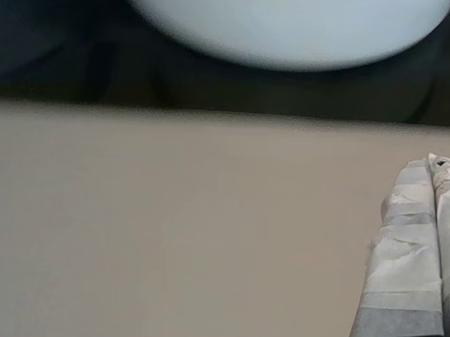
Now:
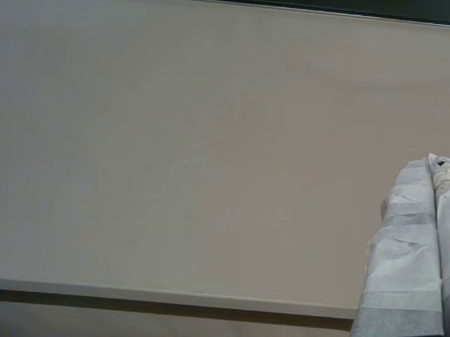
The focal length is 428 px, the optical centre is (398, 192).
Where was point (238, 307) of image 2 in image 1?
out of view
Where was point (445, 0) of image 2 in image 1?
[369, 91]
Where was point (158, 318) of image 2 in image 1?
out of view
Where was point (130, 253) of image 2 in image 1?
out of view
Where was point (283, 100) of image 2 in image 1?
[180, 259]
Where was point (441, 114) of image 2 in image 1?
[368, 260]
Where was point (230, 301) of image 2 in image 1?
out of view
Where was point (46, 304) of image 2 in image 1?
out of view
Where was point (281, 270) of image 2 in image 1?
out of view
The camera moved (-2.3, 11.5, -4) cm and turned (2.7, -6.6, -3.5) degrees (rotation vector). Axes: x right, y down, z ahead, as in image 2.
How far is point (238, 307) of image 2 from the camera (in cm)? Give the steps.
Match in image 1: out of view, so can't triangulate
Depth: about 22.4 cm
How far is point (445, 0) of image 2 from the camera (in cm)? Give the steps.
Match in image 1: (369, 91)
Lens distortion: small
Without the rotation = (369, 91) rotated by (-2.7, 6.6, 3.5) degrees = (424, 112)
Parallax in y = 112 - 0 = 112 px
Pixels from centre = 112 - 192 = -80 px
Depth = (focal length * move down - pixels from centre * move ahead) / parallax = (428 * 11.5 - (-80) * (-4)) / 112 = (4922 - 320) / 112 = 4602 / 112 = 41.1 cm
